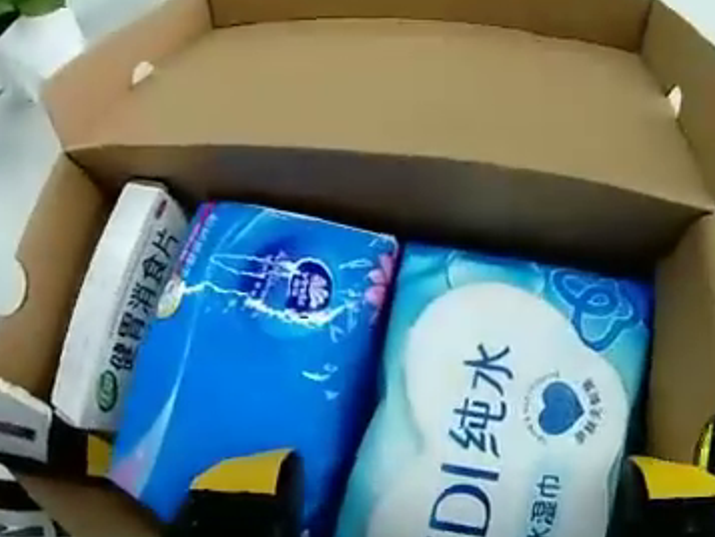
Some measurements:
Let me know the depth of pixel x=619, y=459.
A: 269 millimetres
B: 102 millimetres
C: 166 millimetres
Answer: B
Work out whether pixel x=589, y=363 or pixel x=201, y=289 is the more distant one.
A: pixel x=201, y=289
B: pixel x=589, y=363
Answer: A
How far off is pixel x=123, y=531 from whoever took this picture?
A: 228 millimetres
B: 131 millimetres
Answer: B
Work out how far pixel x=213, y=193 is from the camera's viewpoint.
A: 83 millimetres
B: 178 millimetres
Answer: B
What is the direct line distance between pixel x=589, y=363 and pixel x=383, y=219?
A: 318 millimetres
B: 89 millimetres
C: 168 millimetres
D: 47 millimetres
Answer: B
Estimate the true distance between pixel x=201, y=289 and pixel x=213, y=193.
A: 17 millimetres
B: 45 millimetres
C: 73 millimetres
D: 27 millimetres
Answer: B
